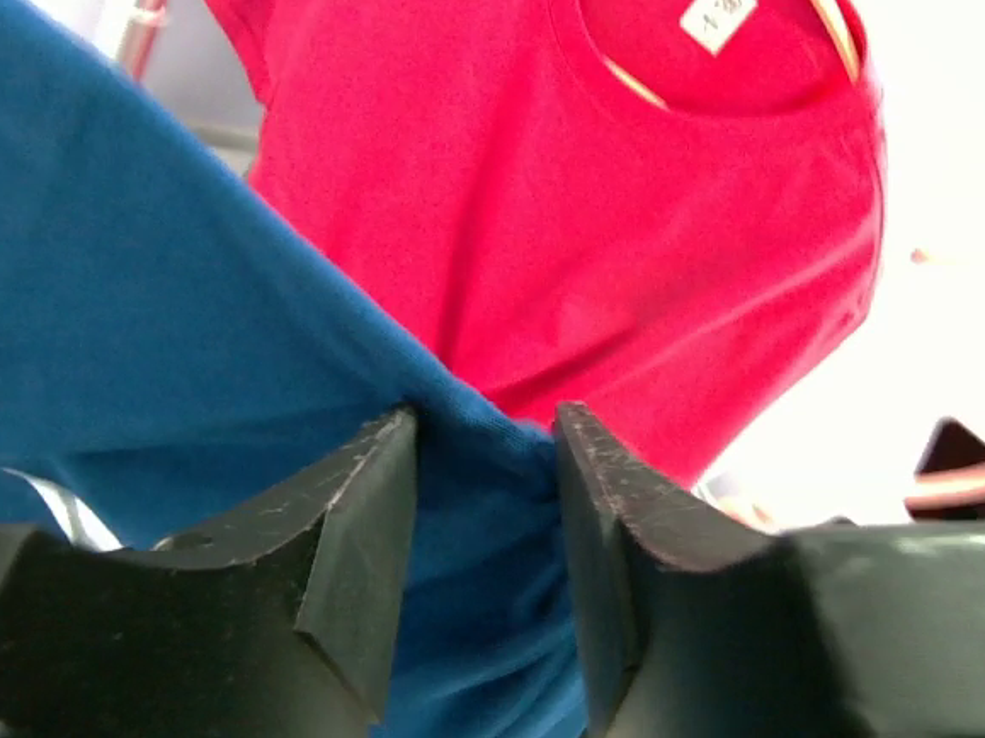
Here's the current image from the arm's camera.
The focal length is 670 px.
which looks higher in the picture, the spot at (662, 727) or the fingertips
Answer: the fingertips
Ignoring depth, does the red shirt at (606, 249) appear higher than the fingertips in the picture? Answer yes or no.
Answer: yes
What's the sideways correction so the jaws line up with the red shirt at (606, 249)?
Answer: right: 2.5 inches
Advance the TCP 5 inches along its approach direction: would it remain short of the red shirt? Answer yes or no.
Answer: yes
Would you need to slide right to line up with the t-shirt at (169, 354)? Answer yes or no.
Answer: no
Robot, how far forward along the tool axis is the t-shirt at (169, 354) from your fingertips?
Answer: 0.6 inches
